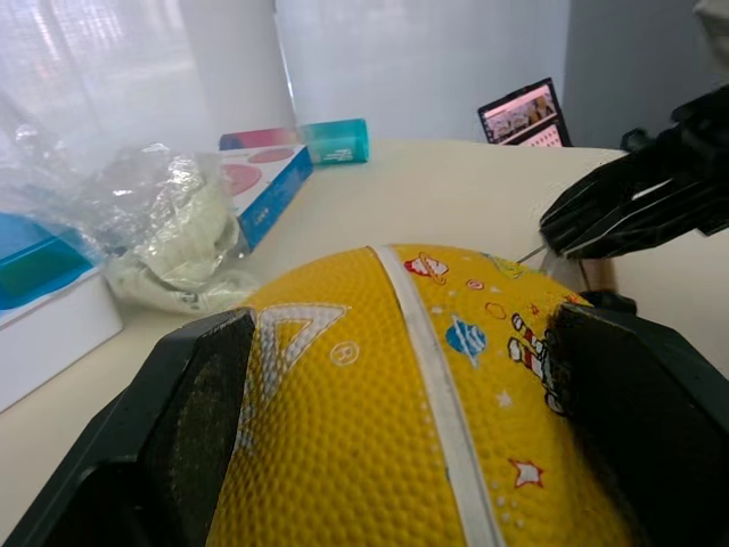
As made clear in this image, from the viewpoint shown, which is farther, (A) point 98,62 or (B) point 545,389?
(A) point 98,62

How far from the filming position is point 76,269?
1.162 ft

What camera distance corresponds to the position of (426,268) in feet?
0.351

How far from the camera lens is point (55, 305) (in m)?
0.341

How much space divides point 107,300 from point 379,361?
36.6 centimetres

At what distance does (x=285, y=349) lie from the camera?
0.308 ft

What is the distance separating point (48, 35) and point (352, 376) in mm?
784

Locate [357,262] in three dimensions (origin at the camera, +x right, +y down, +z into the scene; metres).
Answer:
(-0.002, -0.003, 0.115)

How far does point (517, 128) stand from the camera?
95.9 centimetres

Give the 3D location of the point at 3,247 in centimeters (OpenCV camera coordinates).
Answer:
(-28.9, -2.0, 35.1)

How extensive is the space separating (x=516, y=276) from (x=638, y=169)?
11.6 cm

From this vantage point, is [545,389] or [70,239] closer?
[545,389]

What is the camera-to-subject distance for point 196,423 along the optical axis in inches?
2.72

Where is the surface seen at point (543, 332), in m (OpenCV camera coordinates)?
(0.038, 0.013, 0.095)

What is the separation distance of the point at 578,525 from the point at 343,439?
3.9 centimetres

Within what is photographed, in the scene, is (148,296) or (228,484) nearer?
(228,484)

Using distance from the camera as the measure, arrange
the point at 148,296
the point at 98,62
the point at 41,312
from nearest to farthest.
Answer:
the point at 41,312 → the point at 148,296 → the point at 98,62

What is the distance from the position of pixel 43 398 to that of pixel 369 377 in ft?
1.197

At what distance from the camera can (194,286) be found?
0.384m

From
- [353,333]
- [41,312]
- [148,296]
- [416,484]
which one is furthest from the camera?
[148,296]

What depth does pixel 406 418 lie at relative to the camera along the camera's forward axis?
7.4 centimetres

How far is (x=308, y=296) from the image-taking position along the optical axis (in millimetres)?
107

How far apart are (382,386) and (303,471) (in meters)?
0.019
